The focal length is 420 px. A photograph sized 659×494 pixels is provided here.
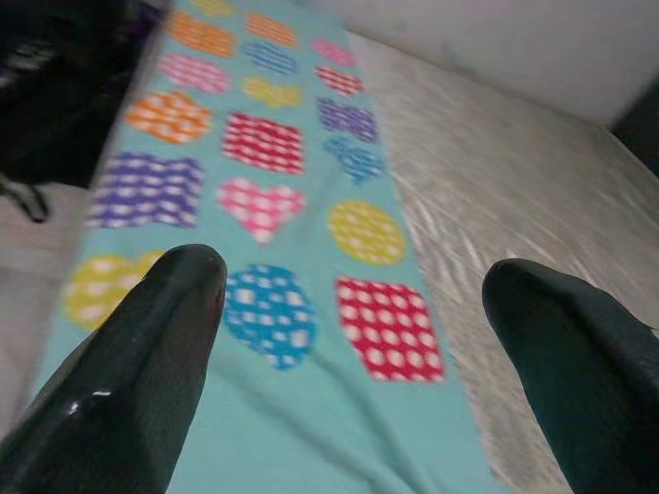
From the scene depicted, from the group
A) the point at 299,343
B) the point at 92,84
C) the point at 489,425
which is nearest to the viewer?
the point at 299,343

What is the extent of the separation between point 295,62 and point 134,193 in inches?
24.35

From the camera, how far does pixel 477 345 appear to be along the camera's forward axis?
2.007 feet

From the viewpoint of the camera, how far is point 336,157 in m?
0.787

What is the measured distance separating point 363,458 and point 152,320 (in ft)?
1.320

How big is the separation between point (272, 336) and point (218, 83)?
1.771 ft

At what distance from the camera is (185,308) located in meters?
0.075

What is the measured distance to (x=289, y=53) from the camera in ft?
3.348

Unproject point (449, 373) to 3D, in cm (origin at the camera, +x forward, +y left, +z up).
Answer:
(54.9, -14.5, -16.2)

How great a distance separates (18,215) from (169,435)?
1.079 meters

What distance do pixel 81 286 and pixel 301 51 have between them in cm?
84.2

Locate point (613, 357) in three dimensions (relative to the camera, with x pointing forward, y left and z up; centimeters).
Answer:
(6.4, -4.1, -1.6)

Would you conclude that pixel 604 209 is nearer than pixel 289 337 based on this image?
No

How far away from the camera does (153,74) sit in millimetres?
724

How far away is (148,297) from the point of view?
7.2cm

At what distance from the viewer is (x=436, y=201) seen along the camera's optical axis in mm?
837

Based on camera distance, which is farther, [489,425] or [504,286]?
[489,425]

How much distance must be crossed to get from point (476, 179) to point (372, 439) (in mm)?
711

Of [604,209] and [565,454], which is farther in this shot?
[604,209]

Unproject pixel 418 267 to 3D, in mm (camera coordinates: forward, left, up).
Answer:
(674, -129, -30)

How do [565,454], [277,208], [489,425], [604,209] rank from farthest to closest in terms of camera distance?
[604,209] > [277,208] > [489,425] > [565,454]

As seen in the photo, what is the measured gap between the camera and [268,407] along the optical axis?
415mm

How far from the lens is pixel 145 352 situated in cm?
6.1
